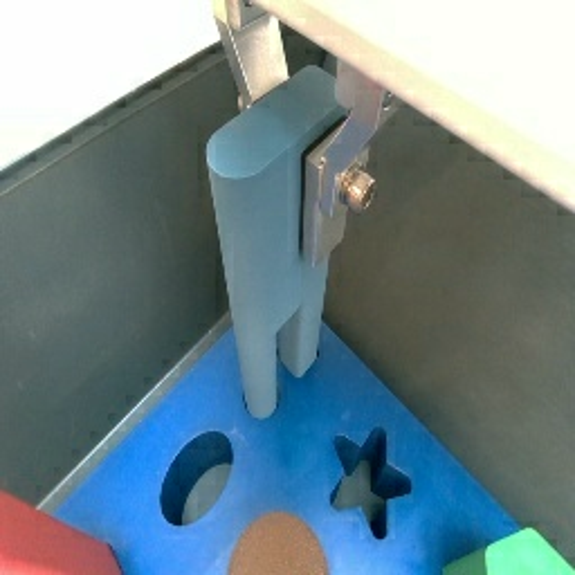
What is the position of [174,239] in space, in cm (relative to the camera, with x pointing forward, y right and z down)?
(25.3, -7.7, -2.6)

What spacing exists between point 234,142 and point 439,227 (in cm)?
17.7

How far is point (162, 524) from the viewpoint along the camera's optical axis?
0.187 meters

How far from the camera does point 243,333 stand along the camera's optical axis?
16.3cm

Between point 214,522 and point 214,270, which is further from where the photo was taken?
point 214,270

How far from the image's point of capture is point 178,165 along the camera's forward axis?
23.8cm

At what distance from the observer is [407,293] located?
25.4 cm

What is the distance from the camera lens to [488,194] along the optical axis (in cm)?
22.4

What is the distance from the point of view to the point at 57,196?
196 mm

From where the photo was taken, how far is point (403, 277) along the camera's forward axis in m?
0.255

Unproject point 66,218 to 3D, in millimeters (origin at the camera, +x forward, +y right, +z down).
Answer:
(202, -125, -30)

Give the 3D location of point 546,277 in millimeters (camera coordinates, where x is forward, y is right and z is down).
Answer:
(208, 160, -5)

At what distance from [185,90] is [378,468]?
216mm

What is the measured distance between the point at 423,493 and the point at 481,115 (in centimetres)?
17.4

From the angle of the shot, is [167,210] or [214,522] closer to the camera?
[214,522]

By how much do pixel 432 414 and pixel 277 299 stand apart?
0.506 feet

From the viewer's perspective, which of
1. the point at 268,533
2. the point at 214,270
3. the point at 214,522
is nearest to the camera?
the point at 268,533

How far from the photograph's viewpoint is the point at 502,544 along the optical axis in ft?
0.448

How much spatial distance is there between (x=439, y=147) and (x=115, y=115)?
0.685 feet

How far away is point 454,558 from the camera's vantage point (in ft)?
0.582

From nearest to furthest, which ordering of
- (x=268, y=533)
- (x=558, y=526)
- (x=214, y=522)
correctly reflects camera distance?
(x=268, y=533)
(x=214, y=522)
(x=558, y=526)

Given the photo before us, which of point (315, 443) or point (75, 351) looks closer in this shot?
point (315, 443)

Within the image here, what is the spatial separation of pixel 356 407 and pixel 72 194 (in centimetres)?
19.2
